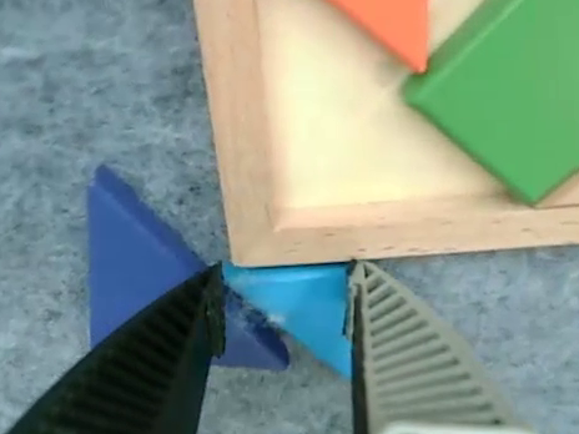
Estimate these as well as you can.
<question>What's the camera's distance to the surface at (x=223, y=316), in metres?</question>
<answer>That's 0.126 m.</answer>
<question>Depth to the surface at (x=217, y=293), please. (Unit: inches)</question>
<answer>Close to 4.8 in.</answer>
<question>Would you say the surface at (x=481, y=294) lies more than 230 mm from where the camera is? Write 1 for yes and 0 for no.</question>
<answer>0</answer>
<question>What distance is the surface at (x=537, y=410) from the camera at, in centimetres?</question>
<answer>Maybe 15.9 cm.</answer>
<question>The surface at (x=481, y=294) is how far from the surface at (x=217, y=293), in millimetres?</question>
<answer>Just about 63 mm.</answer>
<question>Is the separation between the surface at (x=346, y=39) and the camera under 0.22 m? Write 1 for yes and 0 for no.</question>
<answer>1</answer>
